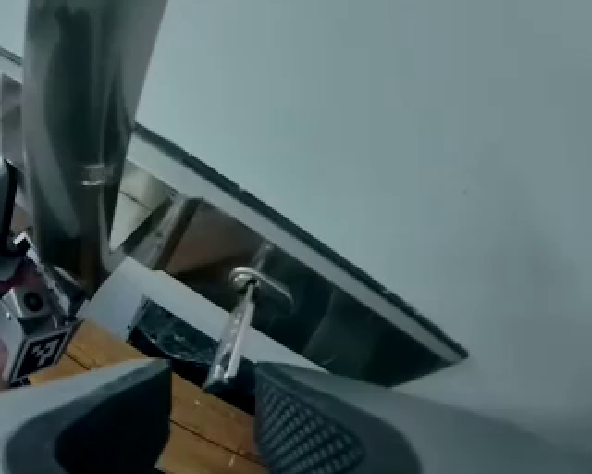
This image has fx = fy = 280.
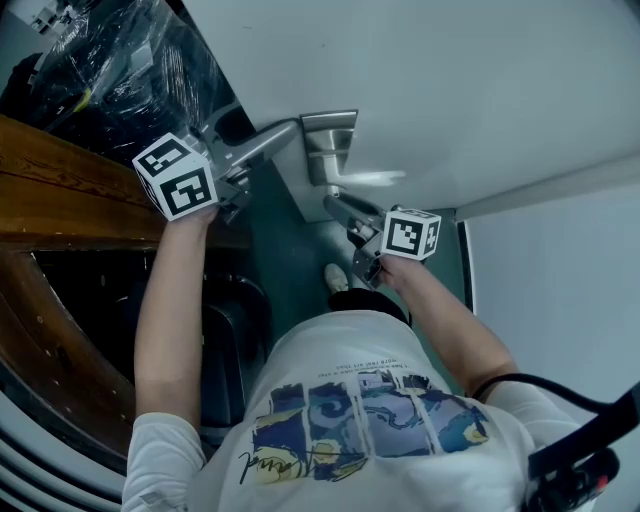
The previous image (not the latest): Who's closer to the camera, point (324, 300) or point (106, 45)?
Going with point (106, 45).
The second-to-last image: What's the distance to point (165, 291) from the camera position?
Maybe 18.4 cm.
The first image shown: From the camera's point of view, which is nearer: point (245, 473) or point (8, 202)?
Point (8, 202) is nearer the lens.
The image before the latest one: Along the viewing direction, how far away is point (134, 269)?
17.5 cm or so.
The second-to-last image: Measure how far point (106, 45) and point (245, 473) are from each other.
Roughly 56.0 cm.
